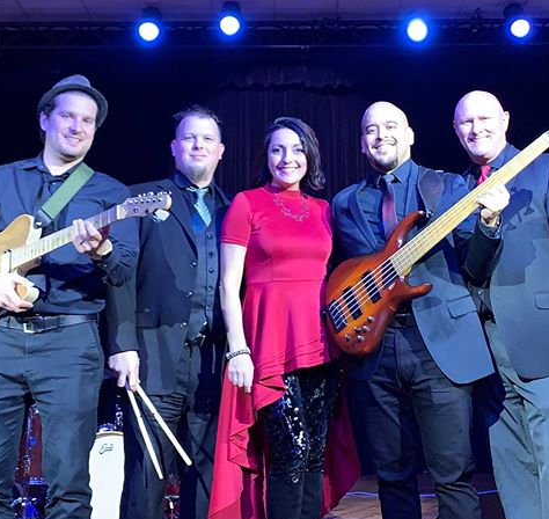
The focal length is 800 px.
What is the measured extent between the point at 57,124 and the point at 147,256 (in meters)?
0.55

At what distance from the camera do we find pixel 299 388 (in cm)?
259

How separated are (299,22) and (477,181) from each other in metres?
5.22

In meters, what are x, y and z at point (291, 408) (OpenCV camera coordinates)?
(0.05, 0.47, 2.56)

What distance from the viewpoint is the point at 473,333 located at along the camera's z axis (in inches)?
102

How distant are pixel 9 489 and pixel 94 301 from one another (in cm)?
63

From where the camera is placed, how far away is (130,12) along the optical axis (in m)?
7.44

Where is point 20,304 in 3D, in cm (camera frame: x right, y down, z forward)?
(-77, 13, 240)

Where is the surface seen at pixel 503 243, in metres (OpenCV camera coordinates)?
(0.75, -0.05, 2.68)

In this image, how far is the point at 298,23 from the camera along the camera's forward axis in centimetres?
760

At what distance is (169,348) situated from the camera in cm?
273

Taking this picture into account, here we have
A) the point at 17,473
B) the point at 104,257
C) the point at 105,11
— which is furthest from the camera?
the point at 105,11

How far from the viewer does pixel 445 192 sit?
2.75m

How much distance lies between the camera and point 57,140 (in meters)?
2.67

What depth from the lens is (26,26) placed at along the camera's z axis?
7530mm

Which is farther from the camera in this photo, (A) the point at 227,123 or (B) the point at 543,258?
(A) the point at 227,123

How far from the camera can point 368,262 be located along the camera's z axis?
263cm

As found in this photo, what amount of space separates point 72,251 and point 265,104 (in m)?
5.65

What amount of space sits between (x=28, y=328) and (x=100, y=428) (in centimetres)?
238

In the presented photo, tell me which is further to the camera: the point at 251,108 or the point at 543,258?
the point at 251,108

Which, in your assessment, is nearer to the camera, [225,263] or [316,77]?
[225,263]

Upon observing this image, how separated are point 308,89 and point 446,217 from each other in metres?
5.69

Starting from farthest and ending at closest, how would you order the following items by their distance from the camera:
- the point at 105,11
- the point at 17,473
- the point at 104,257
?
1. the point at 105,11
2. the point at 17,473
3. the point at 104,257
